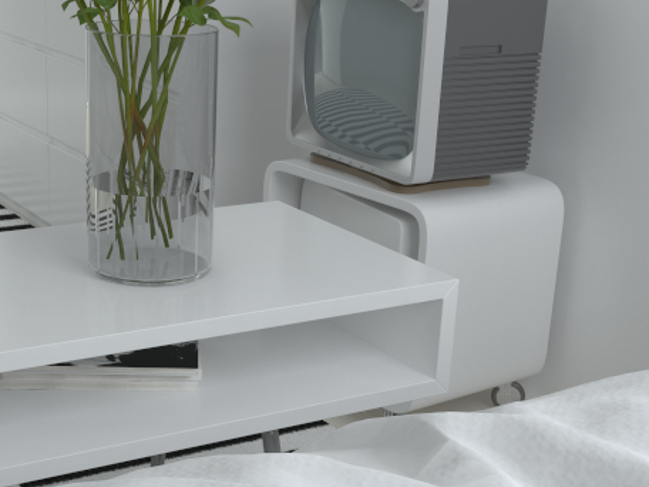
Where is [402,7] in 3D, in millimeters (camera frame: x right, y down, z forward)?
(130, -399, 2206)

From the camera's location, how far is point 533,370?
2.48 meters

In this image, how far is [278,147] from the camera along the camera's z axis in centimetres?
293

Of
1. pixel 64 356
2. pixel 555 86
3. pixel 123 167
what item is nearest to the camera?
pixel 64 356

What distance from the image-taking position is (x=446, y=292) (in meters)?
1.65

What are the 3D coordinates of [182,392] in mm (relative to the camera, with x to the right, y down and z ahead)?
(-180, 190, 1595)

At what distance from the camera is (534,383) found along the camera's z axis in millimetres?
2577

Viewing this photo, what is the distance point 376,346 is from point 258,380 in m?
0.22

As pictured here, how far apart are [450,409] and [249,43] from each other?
920 mm

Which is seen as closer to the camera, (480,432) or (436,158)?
(480,432)

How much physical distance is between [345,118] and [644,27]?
539 mm

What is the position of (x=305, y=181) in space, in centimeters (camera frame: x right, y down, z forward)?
(-4, -12, 254)

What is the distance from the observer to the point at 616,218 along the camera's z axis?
2.35 m

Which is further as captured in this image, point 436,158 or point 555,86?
point 555,86

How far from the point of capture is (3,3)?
3.63 m

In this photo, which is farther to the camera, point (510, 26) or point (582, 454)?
point (510, 26)

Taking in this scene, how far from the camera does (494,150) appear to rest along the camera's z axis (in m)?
2.27

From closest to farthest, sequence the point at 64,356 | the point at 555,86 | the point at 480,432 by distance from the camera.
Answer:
1. the point at 480,432
2. the point at 64,356
3. the point at 555,86

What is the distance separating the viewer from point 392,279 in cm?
164

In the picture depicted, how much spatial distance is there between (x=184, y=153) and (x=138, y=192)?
0.07m

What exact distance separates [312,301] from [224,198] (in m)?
1.37

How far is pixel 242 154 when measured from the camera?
288 cm

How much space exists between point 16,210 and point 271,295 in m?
2.47
